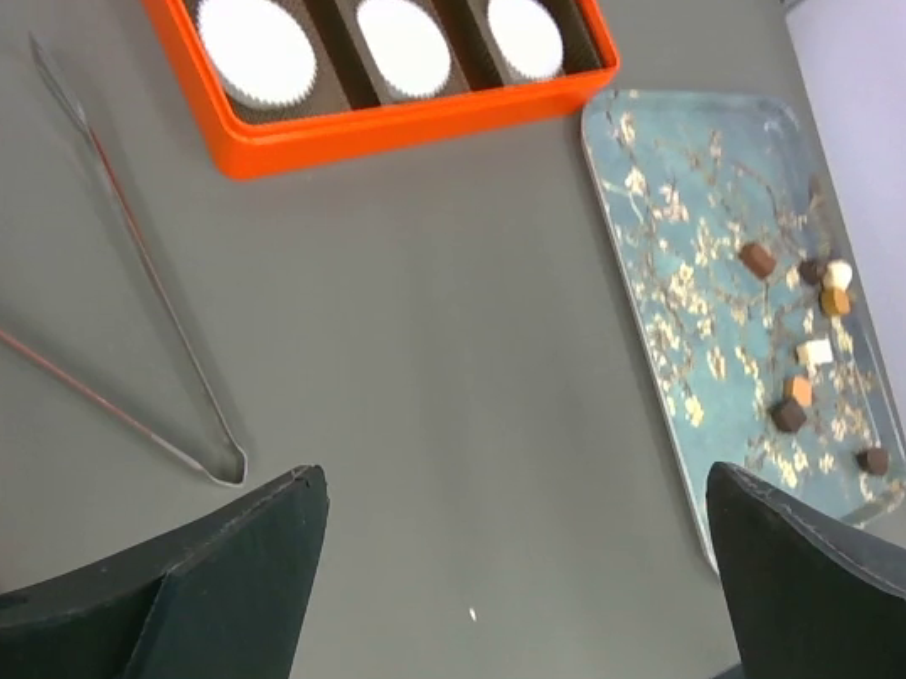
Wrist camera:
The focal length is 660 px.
Should the TCP slide left or right to align with the orange box at (250, 150)?
[a] right [b] left
[b]
how far do I still have to push forward to be even with the orange box at (250, 150)
[a] 0.54 m [b] 1.05 m [c] 2.05 m [d] 0.28 m
[d]
